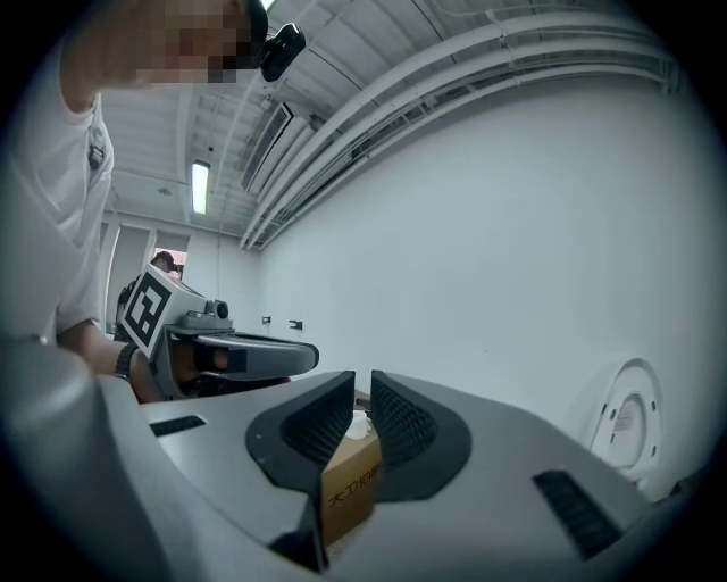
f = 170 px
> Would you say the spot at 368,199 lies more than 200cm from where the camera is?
No.
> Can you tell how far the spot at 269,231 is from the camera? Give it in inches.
Its depth is about 115.2in.
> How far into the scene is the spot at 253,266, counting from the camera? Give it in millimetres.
Around 3280mm.
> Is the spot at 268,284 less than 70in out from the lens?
No.
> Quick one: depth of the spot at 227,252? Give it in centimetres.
About 298.3cm from the camera.
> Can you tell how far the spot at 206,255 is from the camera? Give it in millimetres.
Depth: 2687mm.
